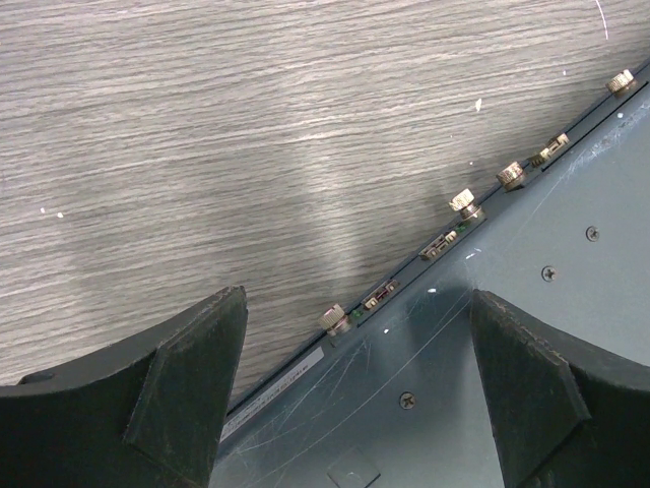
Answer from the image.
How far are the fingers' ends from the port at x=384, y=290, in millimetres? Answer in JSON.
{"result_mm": 20}

